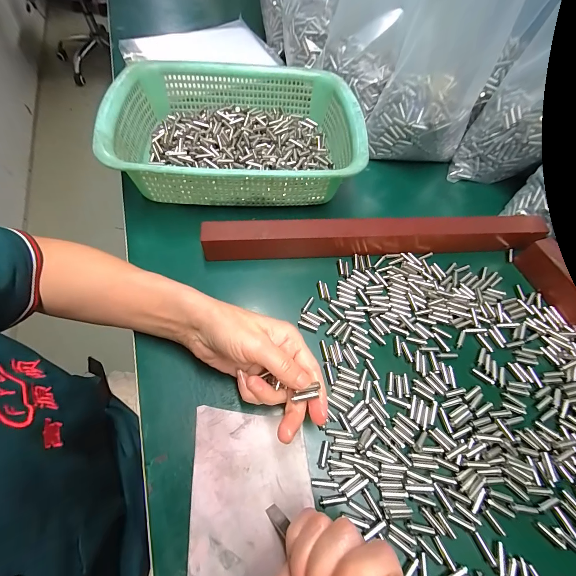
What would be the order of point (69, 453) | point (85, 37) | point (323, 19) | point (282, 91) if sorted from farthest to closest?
point (85, 37) > point (323, 19) > point (282, 91) > point (69, 453)

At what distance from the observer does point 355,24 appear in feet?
1.291

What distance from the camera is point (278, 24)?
0.545m

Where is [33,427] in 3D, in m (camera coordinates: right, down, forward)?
(-0.145, 0.080, 0.163)

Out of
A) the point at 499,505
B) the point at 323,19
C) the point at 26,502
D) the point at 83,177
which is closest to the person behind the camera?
the point at 26,502

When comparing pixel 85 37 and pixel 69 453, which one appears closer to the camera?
pixel 69 453

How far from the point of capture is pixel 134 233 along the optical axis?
33.9cm

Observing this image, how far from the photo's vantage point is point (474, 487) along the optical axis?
0.753ft

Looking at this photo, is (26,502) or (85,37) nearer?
(26,502)

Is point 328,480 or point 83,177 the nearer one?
point 328,480

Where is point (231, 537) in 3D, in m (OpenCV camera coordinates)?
(-0.041, 0.180, 0.206)

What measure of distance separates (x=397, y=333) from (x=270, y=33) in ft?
2.051

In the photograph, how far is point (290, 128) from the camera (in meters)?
0.409

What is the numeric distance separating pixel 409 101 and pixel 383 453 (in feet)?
1.335

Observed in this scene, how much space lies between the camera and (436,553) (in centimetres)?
20.8

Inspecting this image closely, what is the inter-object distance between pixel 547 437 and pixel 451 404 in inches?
3.24

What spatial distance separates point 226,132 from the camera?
15.69 inches

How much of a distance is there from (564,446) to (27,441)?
0.392 m

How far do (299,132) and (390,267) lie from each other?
0.237 meters

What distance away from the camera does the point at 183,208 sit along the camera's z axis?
35.5 cm

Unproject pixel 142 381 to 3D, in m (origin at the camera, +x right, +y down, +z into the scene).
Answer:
(-0.132, 0.085, 0.258)

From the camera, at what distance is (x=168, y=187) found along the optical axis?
0.322m

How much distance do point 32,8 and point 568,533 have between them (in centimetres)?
276.9
